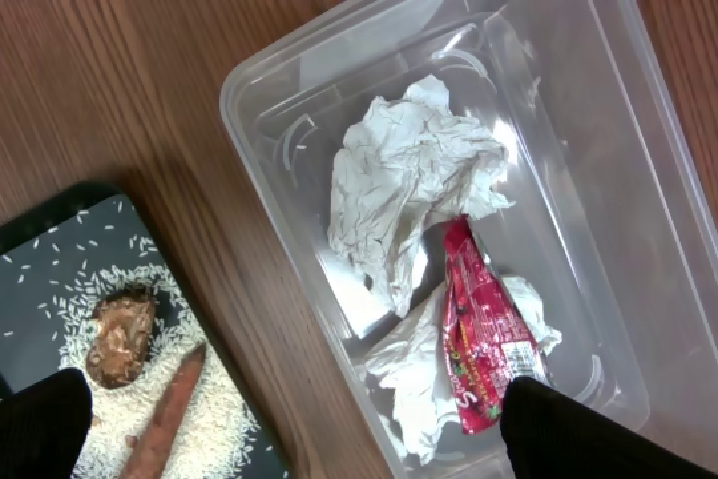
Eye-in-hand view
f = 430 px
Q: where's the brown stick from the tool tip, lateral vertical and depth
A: left 10 centimeters; down 18 centimeters; forward 12 centimeters
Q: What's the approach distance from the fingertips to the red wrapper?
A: 15 centimeters
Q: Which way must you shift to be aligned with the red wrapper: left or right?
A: right
